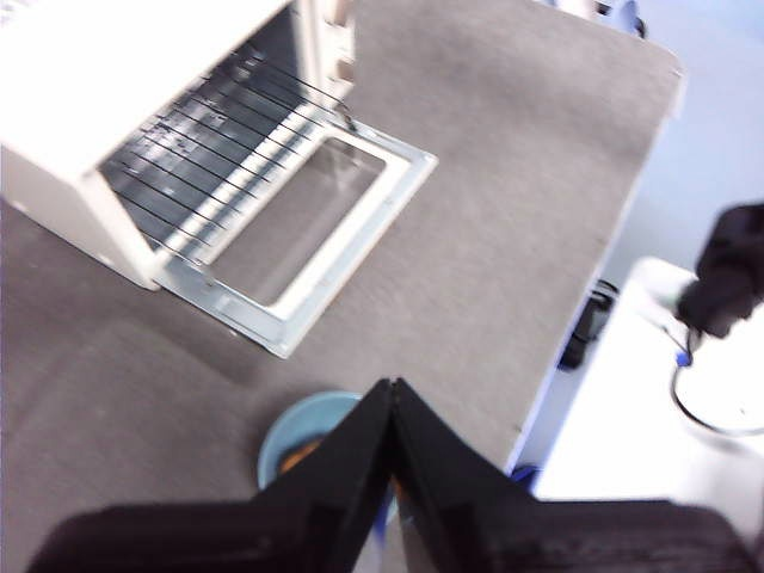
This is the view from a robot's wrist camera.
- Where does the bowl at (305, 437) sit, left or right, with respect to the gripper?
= left
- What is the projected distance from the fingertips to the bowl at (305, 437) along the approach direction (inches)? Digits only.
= 11.9
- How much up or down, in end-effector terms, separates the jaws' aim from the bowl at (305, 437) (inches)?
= down: 8.8
